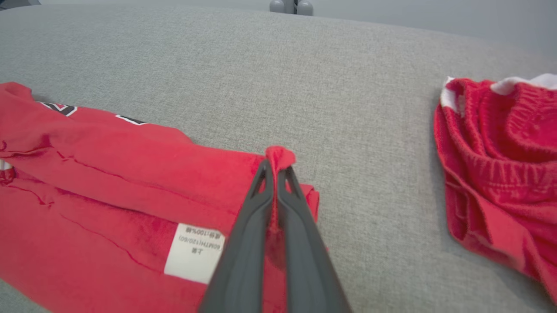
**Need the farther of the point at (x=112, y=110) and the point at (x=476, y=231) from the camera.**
The point at (x=112, y=110).

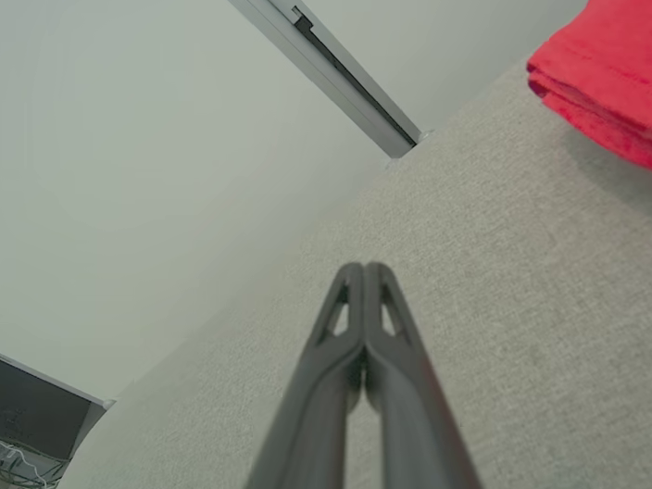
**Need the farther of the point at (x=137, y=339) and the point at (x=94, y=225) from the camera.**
The point at (x=137, y=339).

